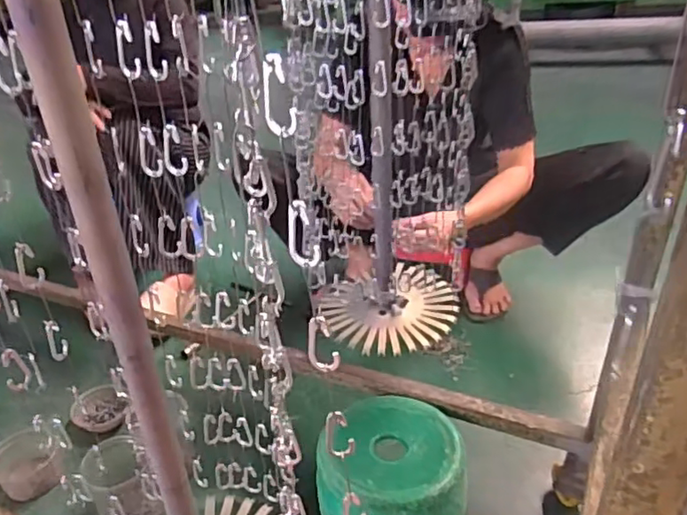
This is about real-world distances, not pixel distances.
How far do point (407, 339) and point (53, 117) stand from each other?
652mm

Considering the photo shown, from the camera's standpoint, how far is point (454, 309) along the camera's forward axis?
36.80 inches

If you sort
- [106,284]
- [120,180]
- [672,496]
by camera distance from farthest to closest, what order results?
1. [120,180]
2. [106,284]
3. [672,496]

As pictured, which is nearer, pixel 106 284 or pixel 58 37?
pixel 58 37

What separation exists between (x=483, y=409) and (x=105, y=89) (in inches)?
28.64

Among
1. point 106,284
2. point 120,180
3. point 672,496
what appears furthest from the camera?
point 120,180

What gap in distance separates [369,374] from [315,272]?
23.8 cm

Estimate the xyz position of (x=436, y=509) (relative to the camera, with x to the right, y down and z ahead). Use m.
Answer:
(0.121, 0.341, 0.824)

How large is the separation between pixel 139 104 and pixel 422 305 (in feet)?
1.989

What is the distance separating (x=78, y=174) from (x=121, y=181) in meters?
0.123

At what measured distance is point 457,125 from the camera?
31.80 inches

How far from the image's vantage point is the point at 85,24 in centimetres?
39.7

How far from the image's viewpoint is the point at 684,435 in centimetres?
25.9

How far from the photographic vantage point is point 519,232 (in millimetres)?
1426

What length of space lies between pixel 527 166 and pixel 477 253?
289 millimetres

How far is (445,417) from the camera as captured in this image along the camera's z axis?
36.58 inches

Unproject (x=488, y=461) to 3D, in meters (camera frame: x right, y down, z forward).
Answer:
(0.250, 0.363, 1.094)

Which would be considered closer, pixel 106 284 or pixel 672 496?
pixel 672 496

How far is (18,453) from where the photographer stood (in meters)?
1.024

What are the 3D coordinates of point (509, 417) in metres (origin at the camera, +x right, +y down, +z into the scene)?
(0.239, 0.238, 0.921)

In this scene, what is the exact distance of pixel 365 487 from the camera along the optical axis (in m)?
0.839

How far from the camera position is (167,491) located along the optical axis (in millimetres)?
469
